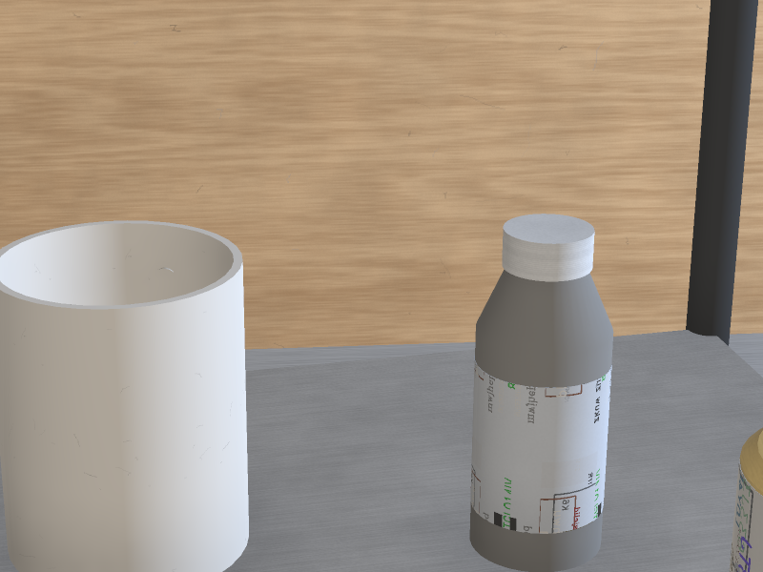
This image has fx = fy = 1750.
Prompt: How far is point (93, 294) from me, looking through this camera?
Response: 0.622 meters

Prompt: How far off is point (85, 218) from the mug near (123, 399)?
Response: 0.563 meters

Prompt: Is point (166, 484) nearer to the camera than point (13, 21), or the other way round?
Response: point (166, 484)

Prompt: Say the depth of the bottle near (541, 401).
Response: 0.572 meters

Prompt: Point (85, 218) and the mug near (123, 399): which of them is farther from the lens?
Response: point (85, 218)

Prompt: Order point (216, 560) and point (307, 130) by distance to the camera: which is closest?
Response: point (216, 560)

Prompt: From the camera's point of view, is point (558, 332) more than 1 meter away? Reply YES or NO.
Response: NO

